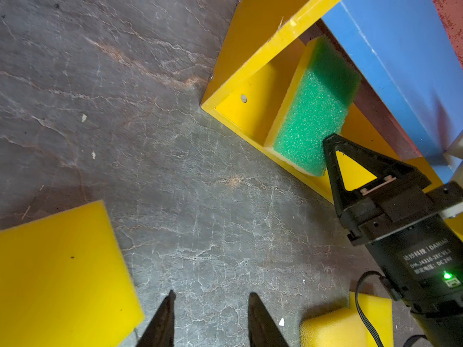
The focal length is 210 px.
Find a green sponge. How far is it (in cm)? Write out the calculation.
Location: (324, 84)
Edges: (291, 164), (338, 53)
Size in pixels = sqrt((338 - 291)**2 + (164 - 53)**2) = 121 px
Actual size ~ 11.8 cm
Depth = focal length * actual size / size in pixels = 210 * 11.8 / 121 = 20.5 cm
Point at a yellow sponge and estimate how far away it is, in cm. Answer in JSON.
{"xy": [332, 334], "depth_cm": 26.0}
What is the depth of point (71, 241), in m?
0.124
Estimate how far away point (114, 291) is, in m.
0.137
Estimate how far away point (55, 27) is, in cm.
16.9
